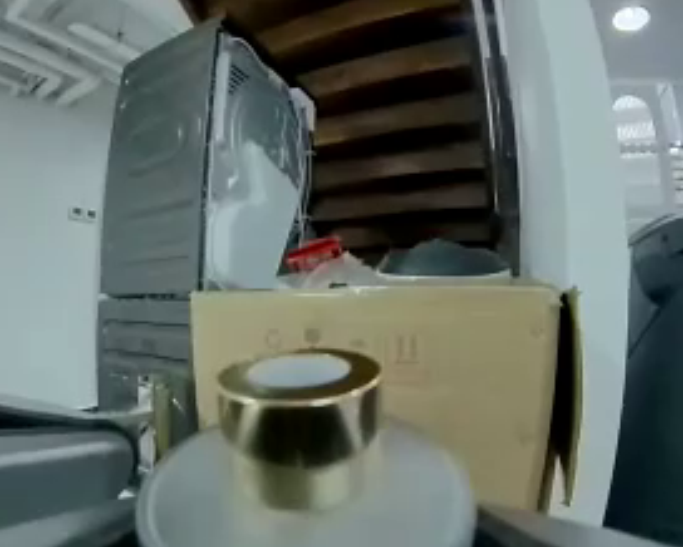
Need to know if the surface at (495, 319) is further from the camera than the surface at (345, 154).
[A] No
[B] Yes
[A]
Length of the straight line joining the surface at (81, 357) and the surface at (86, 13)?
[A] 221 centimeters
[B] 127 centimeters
[A]
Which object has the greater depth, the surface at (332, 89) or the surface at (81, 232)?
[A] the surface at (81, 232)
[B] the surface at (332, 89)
[A]
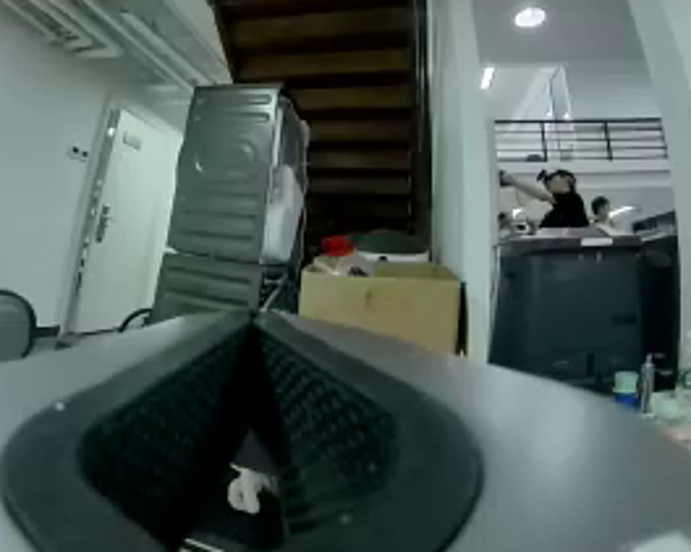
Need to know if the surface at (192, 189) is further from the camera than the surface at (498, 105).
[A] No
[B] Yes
[A]
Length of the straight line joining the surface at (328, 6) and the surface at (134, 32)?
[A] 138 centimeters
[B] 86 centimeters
[A]
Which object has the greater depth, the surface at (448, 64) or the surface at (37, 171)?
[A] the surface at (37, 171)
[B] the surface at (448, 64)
[A]
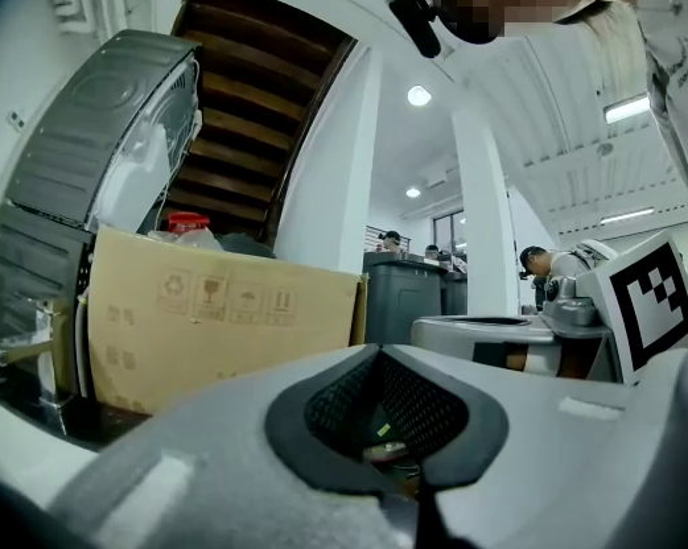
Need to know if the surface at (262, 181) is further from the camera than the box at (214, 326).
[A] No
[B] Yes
[B]
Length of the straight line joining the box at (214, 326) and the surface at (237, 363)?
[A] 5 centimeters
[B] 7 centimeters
[B]
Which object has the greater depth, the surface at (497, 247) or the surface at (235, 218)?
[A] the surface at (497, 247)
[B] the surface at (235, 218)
[B]
